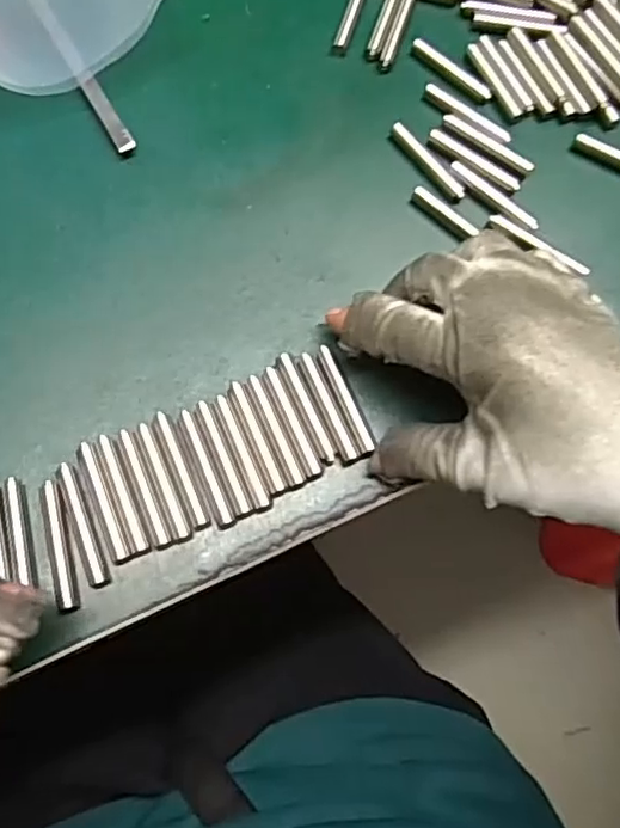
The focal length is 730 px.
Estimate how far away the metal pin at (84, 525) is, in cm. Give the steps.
Edge pixels: (62, 462), (102, 587)
Real size: about 5.0 cm
Size in pixels = sqrt((102 - 62)^2 + (587 - 462)^2) = 131 px
Depth = focal length * real size / size in pixels = 730 * 5.0 / 131 = 27.9 cm
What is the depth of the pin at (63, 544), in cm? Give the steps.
Edge pixels: (50, 478), (69, 612)
Real size: about 5.2 cm
Size in pixels = sqrt((69 - 50)^2 + (612 - 478)^2) = 135 px
Depth = focal length * real size / size in pixels = 730 * 5.2 / 135 = 28.1 cm
